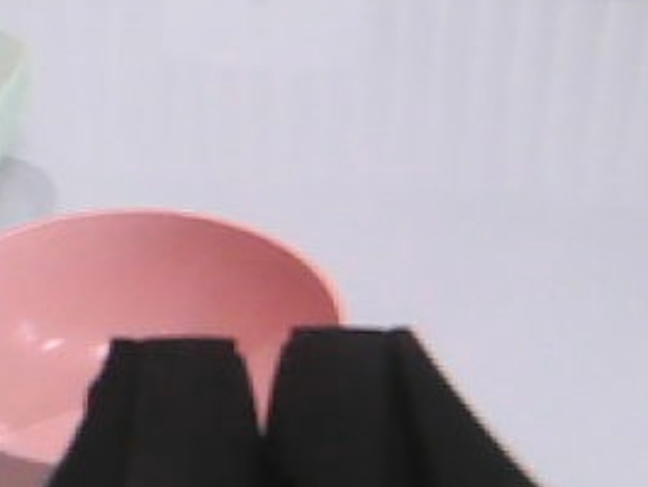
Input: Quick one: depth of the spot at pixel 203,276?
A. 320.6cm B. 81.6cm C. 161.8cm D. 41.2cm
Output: D
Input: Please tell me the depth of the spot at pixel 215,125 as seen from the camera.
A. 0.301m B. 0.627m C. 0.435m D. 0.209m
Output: B
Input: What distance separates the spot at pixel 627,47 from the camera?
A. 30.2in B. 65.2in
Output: A
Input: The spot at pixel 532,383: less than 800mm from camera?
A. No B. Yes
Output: B
